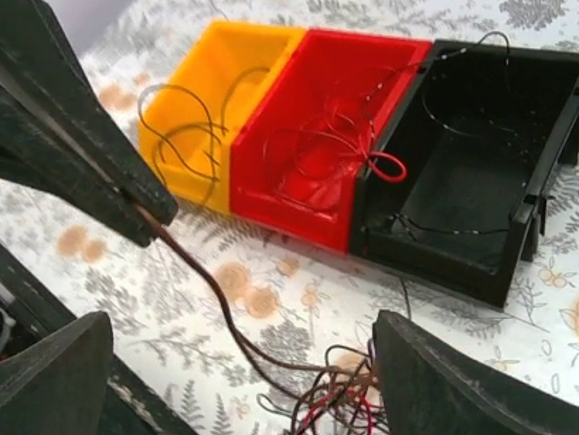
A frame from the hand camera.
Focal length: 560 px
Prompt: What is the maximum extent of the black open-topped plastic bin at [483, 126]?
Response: About 0.182 m.

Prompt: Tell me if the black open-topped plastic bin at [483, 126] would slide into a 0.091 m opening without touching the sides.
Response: No.

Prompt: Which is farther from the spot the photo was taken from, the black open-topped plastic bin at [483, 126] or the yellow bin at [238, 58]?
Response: The yellow bin.

